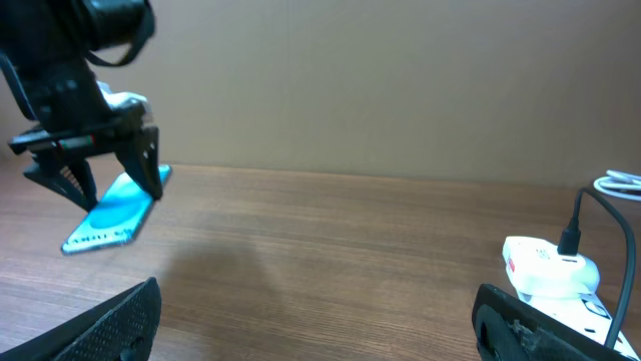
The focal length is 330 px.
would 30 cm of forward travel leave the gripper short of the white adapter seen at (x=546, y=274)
no
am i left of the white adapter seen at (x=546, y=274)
yes
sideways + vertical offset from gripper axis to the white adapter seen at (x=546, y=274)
right by 20.7 cm; down by 12.9 cm
